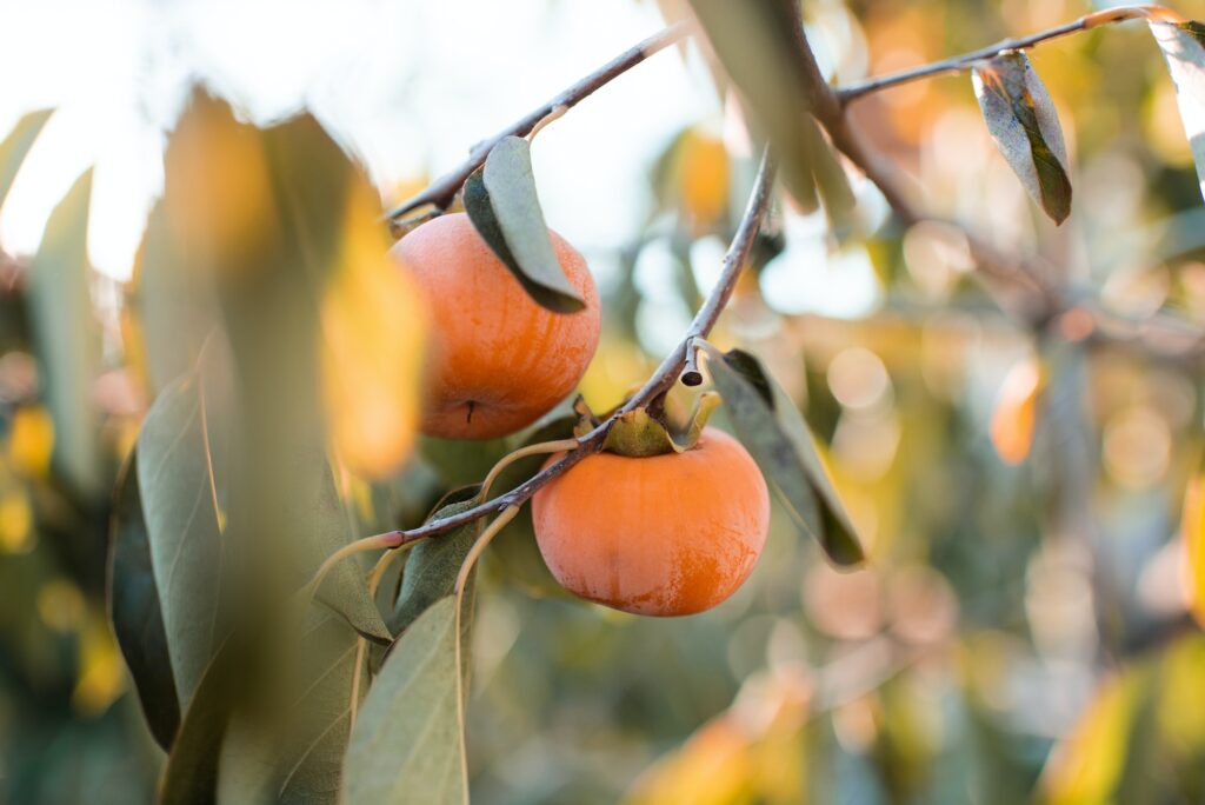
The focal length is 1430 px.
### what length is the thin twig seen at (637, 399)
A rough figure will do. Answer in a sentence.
The longest side of the thin twig seen at (637, 399) is approximately 17 cm.

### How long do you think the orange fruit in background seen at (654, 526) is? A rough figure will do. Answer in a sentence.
The span of the orange fruit in background seen at (654, 526) along its longest direction is 7 cm.

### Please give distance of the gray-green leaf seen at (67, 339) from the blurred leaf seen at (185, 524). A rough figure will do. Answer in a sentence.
In the real scene, the gray-green leaf seen at (67, 339) and the blurred leaf seen at (185, 524) are separated by 16 cm, point to point.

